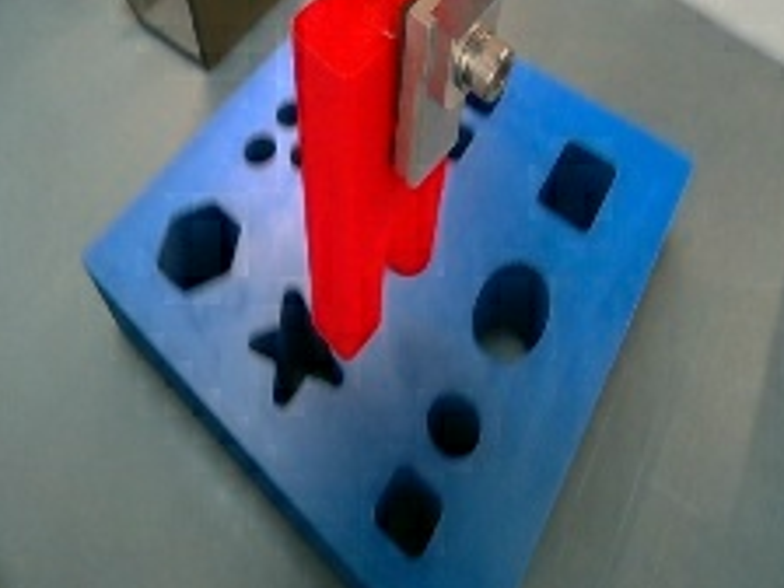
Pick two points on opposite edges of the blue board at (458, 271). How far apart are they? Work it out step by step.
Actual size ≈ 23.3 cm
Endpoints: (262, 481), (607, 113)
Size in pixels = √((607 − 262)² + (481 − 113)²) = 504 px
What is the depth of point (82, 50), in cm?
43.1
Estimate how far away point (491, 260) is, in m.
0.265
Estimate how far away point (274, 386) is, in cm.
24.3
